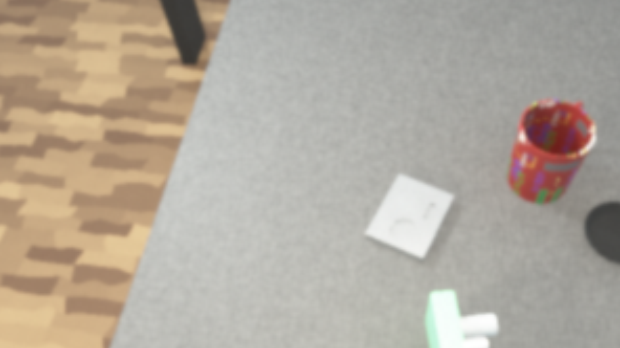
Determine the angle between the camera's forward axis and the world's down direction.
about 35 degrees
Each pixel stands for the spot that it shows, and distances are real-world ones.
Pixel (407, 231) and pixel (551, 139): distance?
about 243 mm
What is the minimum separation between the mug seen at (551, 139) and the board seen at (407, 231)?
about 83 mm
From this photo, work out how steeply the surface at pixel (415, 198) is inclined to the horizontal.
about 1 degree
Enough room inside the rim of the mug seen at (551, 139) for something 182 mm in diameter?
no
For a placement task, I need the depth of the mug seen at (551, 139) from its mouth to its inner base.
about 106 mm
